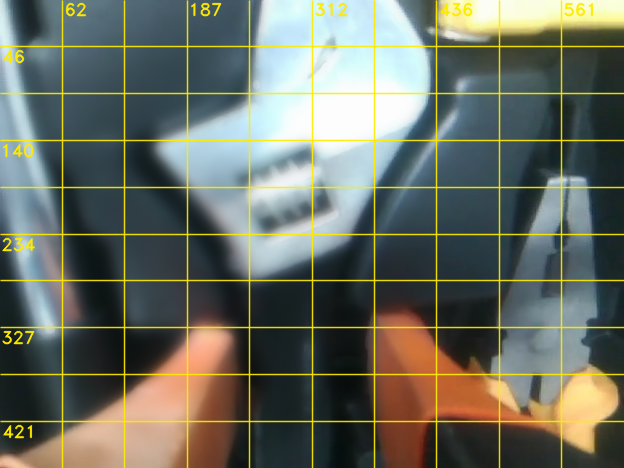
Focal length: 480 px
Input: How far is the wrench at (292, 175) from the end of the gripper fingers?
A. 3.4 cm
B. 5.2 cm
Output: B
